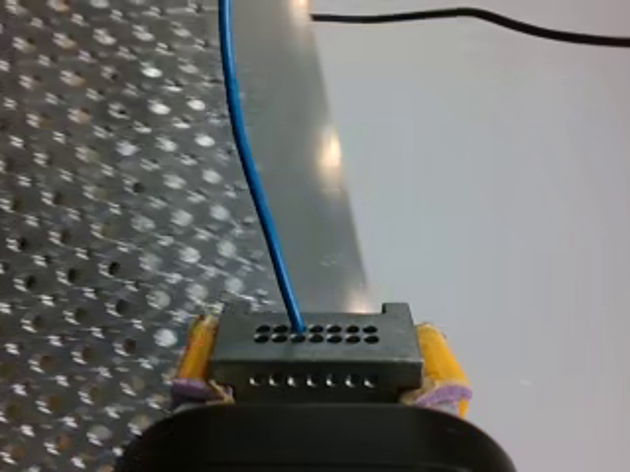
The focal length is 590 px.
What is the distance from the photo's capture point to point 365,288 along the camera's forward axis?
32.9cm

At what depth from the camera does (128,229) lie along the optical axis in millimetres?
306

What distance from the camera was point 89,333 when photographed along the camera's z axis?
0.970 feet

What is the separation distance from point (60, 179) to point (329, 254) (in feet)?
0.476

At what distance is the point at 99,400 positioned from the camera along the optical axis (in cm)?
29.3

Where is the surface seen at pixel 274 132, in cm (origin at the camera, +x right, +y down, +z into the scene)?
(-2.2, -5.7, 32.8)

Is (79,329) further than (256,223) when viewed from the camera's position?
No

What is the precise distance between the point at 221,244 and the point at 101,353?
0.081 meters

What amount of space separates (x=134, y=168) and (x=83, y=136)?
3.0 cm

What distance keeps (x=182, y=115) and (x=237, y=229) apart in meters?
0.068

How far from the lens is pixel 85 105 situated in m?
0.309

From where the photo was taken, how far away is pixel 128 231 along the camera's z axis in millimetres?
306

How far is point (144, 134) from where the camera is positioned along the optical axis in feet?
1.026

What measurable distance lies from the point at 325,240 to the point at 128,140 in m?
0.117

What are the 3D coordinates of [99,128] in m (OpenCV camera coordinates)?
(-0.112, -0.056, 0.309)

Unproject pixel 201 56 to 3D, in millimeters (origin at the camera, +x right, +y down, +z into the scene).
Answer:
(-61, -98, 325)

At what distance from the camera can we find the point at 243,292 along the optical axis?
1.029 ft

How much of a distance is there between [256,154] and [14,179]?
123 millimetres

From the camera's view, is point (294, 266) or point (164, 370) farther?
point (294, 266)

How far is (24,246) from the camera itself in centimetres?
29.6

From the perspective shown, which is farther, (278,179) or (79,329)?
(278,179)
